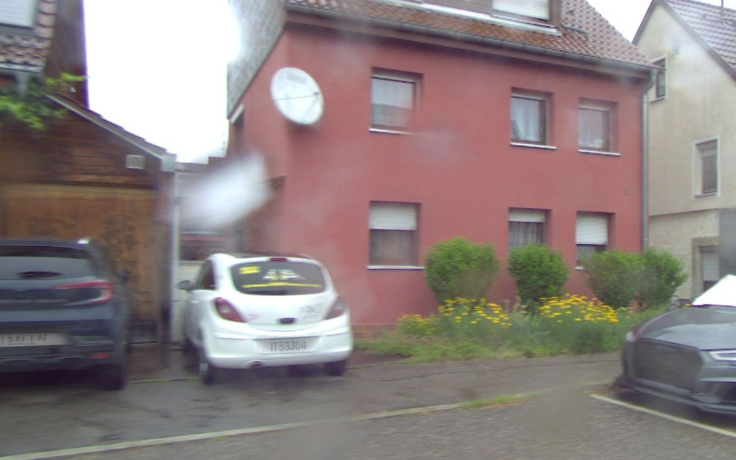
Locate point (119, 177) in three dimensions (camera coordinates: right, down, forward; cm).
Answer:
(-392, -78, 1033)

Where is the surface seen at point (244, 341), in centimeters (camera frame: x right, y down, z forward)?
(-131, 115, 680)

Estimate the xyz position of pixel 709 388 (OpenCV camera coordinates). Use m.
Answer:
(3.22, 1.43, 5.64)

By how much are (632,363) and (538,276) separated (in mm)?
5008

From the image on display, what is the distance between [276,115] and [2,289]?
614 cm

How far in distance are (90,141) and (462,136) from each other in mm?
6509

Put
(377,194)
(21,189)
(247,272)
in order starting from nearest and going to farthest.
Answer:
1. (247,272)
2. (21,189)
3. (377,194)

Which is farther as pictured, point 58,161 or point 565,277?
point 565,277

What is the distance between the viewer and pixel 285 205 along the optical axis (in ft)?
36.2

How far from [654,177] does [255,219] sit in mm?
12034

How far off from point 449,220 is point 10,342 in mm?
7955

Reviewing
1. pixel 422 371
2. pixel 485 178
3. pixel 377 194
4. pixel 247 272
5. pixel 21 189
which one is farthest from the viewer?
pixel 485 178

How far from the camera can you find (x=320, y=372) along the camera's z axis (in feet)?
24.2

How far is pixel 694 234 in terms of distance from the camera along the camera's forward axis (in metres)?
16.9

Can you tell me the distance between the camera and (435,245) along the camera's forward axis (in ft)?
36.2

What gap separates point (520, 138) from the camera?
1301 cm

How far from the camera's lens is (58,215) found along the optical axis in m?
10.2

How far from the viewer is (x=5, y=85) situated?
9438 millimetres

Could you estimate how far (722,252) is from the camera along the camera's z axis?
52.1 ft

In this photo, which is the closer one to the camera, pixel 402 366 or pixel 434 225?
pixel 402 366

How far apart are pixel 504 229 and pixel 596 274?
82.0 inches

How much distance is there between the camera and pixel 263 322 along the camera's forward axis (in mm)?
6921

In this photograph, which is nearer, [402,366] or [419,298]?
[402,366]
